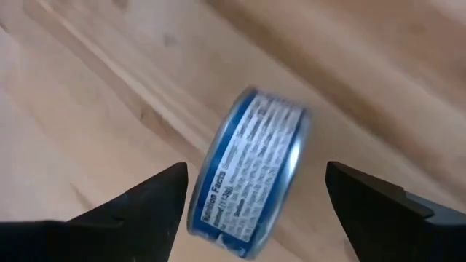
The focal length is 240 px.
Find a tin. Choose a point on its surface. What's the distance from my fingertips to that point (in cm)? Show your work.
Where the fingertips would meet: pixel (260, 171), depth ≈ 10.9 cm
Tin: pixel (250, 171), depth ≈ 9.4 cm
Forward = object depth − fingertip depth = 9.4 − 10.9 = -1.5 cm
Right of the fingertips ≈ -0.5 cm
Down from the fingertips ≈ -0.3 cm
Total distance = √(forward² + right² + down²) = √((-1.5)² + (-0.5)² + (-0.3)²) = 1.6 cm
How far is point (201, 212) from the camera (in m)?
0.10
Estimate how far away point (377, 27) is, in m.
0.16
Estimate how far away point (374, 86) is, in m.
0.16
